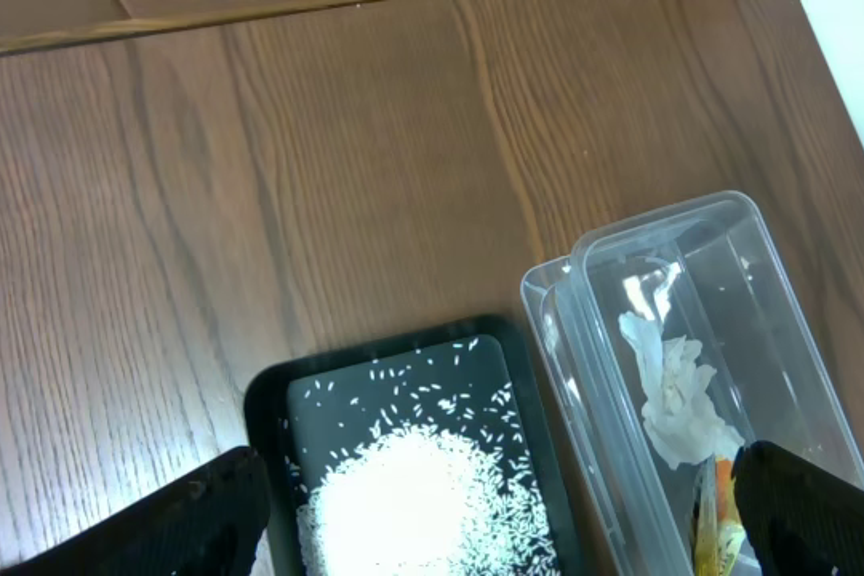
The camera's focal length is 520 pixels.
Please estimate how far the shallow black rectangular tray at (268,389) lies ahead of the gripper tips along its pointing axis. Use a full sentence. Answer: The axial distance from the jaws to the shallow black rectangular tray at (268,389) is 8.8 in.
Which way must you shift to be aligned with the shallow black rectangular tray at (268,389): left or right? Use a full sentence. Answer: From the hand's current position, the shallow black rectangular tray at (268,389) is to the left.
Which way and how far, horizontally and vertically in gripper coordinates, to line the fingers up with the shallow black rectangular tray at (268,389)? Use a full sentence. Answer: In the gripper frame, pointing the fingers straight at the shallow black rectangular tray at (268,389) calls for a shift of 6.3 in left and 5.9 in down.
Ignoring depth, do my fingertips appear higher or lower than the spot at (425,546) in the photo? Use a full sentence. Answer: In the photo, the fingertips appear higher than the spot at (425,546).
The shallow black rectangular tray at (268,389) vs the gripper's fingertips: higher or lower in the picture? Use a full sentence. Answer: The shallow black rectangular tray at (268,389) is higher in the picture.
